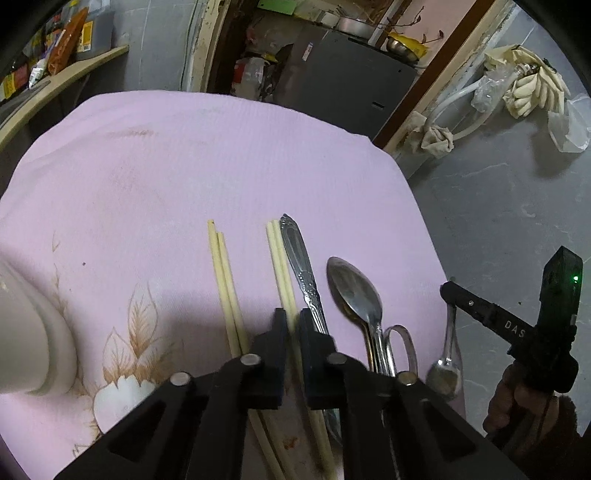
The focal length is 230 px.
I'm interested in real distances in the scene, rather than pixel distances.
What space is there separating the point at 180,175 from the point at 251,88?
146.1 cm

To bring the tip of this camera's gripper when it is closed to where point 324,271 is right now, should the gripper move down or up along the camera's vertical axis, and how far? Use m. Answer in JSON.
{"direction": "up", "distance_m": 0.025}

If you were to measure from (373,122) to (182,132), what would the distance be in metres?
1.113

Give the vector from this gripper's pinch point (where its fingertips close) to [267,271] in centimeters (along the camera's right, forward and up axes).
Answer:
(-1.4, 0.7, 2.6)

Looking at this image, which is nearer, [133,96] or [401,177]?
[133,96]

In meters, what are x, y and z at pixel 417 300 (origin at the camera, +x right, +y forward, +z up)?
(0.109, 0.173, -0.038)

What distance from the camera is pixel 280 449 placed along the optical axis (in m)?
0.088

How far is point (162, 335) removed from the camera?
97 millimetres

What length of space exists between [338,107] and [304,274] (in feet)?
3.443

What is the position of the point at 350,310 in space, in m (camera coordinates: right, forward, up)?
(0.038, 0.143, -0.035)

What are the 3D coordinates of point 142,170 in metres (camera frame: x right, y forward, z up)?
(-0.108, 0.129, 0.063)

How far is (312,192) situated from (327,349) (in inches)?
5.19

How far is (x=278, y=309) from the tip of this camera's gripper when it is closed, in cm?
1.2

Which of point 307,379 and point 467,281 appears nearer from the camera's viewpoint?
point 307,379

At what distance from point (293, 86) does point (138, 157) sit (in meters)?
1.022

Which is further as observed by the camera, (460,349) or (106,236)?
(460,349)

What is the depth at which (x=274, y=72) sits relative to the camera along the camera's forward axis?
1.148 m

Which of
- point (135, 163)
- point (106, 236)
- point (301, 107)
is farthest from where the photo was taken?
point (301, 107)

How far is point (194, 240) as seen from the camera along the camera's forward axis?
127 mm

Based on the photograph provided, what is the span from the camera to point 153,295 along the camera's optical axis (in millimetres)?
104

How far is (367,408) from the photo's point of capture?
0.053 meters

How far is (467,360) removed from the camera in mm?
458

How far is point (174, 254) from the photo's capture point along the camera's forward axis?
0.118 m

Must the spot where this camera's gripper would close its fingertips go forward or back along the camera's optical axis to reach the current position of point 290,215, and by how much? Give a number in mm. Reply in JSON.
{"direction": "forward", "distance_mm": 33}

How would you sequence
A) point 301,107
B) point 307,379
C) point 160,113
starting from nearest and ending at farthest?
point 307,379 < point 160,113 < point 301,107

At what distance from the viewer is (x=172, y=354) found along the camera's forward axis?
9.4 cm

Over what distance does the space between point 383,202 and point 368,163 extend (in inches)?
2.43
